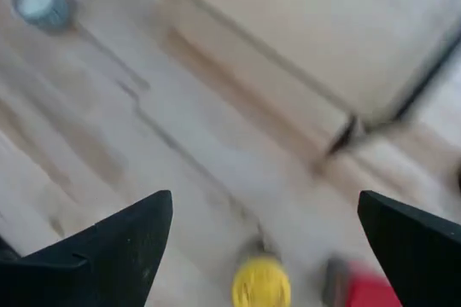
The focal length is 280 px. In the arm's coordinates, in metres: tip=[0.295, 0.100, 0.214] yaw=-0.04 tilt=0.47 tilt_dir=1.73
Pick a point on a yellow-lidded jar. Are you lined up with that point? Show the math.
Yellow-lidded jar: at (261, 284)
Where the gripper would land: (268, 188)
Gap right in the image ≈ -0.006 m
Gap up in the image ≈ -0.074 m
Image right, in the arm's axes = (cos(yaw), sin(yaw)) = (cos(-0.04), sin(-0.04)) = (0.999, -0.040)
Image up, in the arm's axes = (-sin(yaw), cos(yaw)) = (0.040, 0.999)
Move = gap right * image right + gap up * image up = -0.006 * (0.999, -0.040) + (-0.074) * (0.040, 0.999) = (-0.009, -0.074) m
Target = tip + move = (0.295, 0.100) + (-0.009, -0.074) = (0.286, 0.026) m
Distance to move = sqrt((-0.009)^2 + (-0.074)^2) = 0.075 m
Lined up (within 0.02 m)? 0.075 >= 0.02, so no
